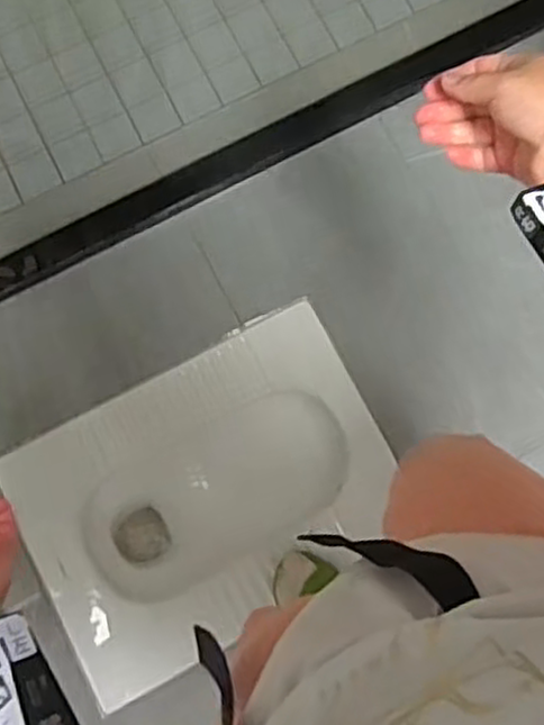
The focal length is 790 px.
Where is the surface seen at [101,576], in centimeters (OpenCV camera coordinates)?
(-28.4, 35.2, 135.0)

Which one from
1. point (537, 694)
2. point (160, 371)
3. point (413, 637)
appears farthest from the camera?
point (160, 371)

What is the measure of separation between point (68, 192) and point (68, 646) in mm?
753

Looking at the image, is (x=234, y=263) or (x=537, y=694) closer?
(x=537, y=694)

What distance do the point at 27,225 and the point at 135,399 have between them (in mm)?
356

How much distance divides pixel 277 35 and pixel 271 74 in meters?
0.081

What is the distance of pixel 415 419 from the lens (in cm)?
133.4

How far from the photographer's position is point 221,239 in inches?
53.60

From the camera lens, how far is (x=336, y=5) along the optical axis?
142.0 centimetres

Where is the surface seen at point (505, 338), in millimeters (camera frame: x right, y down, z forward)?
(380, -42, 1290)

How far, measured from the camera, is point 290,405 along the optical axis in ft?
4.379

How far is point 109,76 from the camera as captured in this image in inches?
54.75

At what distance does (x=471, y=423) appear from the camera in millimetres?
1309

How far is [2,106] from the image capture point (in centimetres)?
138.0

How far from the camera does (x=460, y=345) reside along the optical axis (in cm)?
131.7

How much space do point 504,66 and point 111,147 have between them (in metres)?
0.978

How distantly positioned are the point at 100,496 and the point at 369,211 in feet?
2.195

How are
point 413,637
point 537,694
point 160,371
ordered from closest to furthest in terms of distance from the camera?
point 537,694 < point 413,637 < point 160,371

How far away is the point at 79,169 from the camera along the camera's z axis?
136.5 centimetres

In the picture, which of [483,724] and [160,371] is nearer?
[483,724]

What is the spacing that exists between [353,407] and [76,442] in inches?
18.52

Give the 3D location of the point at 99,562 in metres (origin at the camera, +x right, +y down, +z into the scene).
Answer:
(-0.289, 0.332, 1.355)
